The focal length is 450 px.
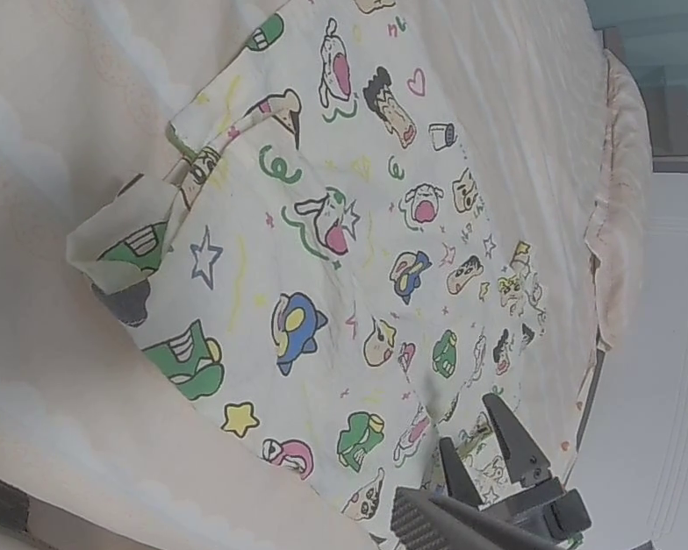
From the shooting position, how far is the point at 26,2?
135 millimetres

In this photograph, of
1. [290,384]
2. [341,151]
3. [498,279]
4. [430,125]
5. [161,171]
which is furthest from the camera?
[498,279]

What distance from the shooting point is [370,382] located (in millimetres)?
318

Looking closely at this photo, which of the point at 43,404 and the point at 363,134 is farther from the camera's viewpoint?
the point at 363,134

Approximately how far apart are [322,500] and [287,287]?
17.4 cm

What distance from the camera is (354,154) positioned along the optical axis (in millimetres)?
305

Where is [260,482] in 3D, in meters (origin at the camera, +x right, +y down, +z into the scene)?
(-0.045, 0.127, 0.263)

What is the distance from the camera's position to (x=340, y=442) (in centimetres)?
30.7

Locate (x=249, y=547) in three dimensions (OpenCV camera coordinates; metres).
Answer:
(-0.051, 0.179, 0.269)

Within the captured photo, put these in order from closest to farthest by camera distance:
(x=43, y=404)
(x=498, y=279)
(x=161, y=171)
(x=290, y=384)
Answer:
(x=43, y=404) < (x=161, y=171) < (x=290, y=384) < (x=498, y=279)

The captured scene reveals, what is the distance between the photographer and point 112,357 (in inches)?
7.07

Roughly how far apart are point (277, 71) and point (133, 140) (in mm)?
99

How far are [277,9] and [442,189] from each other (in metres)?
0.22

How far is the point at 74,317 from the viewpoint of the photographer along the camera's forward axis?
0.537 ft

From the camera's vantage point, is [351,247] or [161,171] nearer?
[161,171]

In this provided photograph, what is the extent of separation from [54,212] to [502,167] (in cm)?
49.3

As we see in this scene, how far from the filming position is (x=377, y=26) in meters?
0.33

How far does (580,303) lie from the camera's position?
3.197 ft

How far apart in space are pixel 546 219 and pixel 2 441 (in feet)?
2.35

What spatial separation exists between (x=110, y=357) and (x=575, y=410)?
3.936ft

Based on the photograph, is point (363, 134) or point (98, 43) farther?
point (363, 134)

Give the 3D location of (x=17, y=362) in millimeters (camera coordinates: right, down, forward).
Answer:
(-126, 36, 146)

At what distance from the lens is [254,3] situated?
23.3cm
